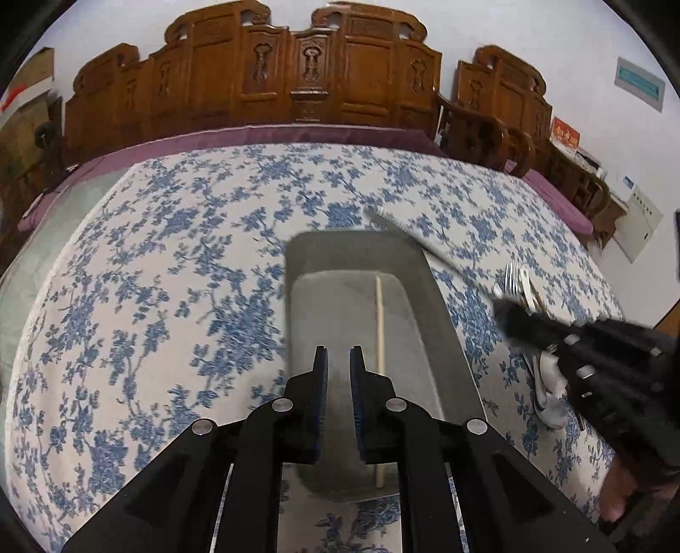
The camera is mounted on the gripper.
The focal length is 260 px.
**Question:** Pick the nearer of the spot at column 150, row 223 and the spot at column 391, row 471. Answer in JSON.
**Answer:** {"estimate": "spot at column 391, row 471"}

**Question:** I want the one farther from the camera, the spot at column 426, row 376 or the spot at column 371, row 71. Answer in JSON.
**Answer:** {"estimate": "spot at column 371, row 71"}

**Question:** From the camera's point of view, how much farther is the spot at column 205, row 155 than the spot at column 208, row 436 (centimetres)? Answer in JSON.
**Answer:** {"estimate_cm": 38.8}

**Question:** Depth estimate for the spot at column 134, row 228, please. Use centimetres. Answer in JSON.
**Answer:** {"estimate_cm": 29.3}

